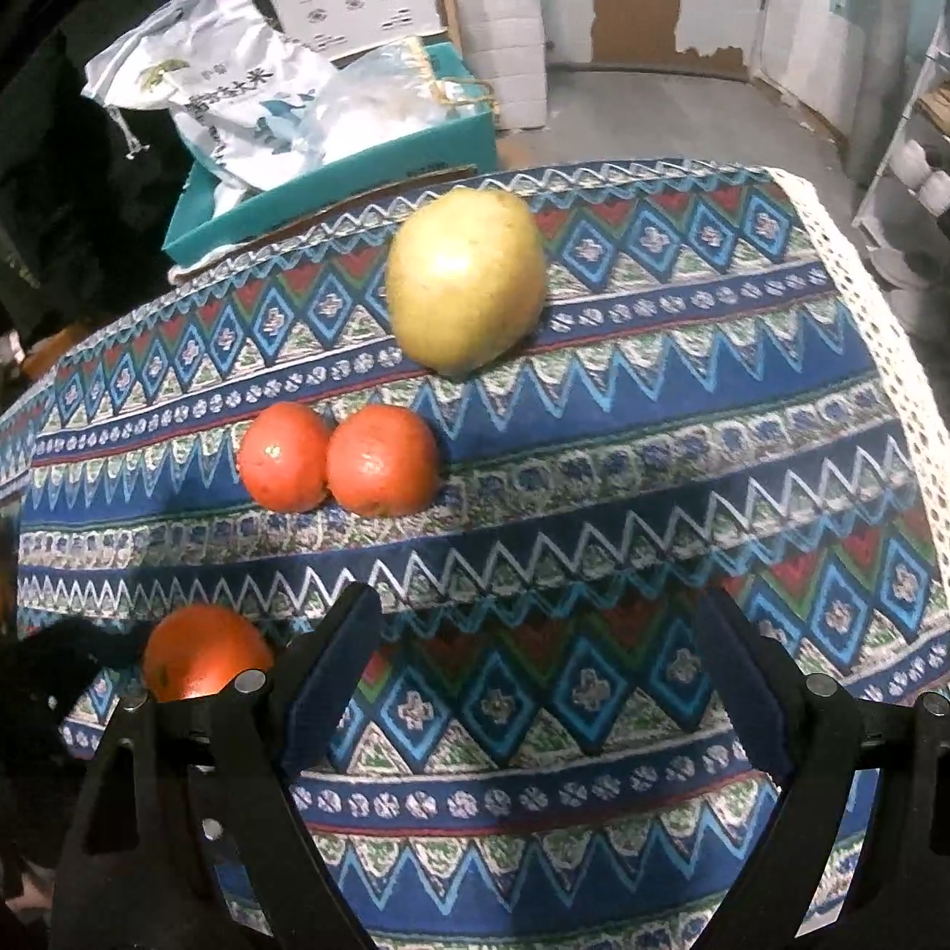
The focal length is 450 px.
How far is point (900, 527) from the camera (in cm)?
15.0
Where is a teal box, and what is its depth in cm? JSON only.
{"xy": [459, 143], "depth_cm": 32.2}
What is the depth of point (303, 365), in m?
0.215
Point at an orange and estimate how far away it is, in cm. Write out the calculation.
Location: (381, 457)
Endpoints: (383, 405), (383, 516)
Size in the image = 516 − 405 = 111 px
Actual size ≈ 4.2 cm
Distance from the camera = focal length × actual size ÷ size in the image = 450 × 4.2 ÷ 111 = 17.0 cm
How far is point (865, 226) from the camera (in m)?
0.700
